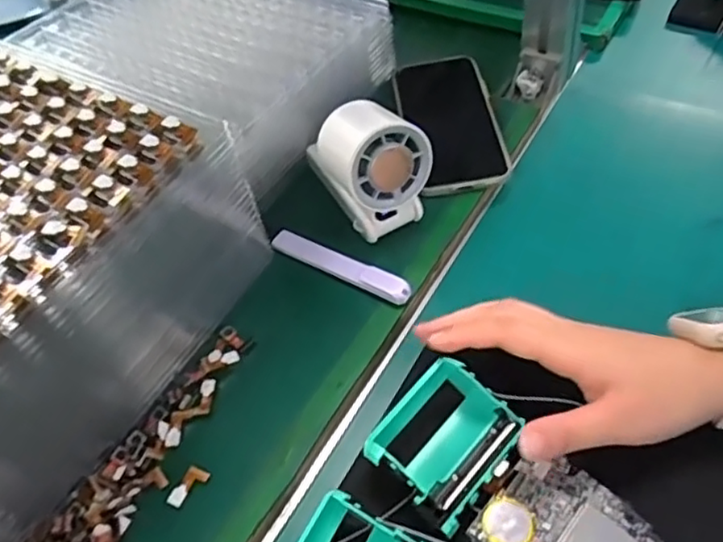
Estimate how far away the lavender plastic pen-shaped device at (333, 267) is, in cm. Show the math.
Edge pixels: (273, 237), (410, 296)
Physical size ~ 10.4 cm
Apparent size = sqrt((410 - 273)**2 + (296 - 237)**2) = 149 px
Focal length ~ 640 px
Distance = focal length * physical size / apparent size = 640 * 10.4 / 149 = 44.7 cm
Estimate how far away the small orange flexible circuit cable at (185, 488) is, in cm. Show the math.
Edge pixels: (202, 468), (172, 507)
Physical size ~ 2.7 cm
Apparent size = sqrt((202 - 172)**2 + (507 - 468)**2) = 49 px
Distance = focal length * physical size / apparent size = 640 * 2.7 / 49 = 35.3 cm
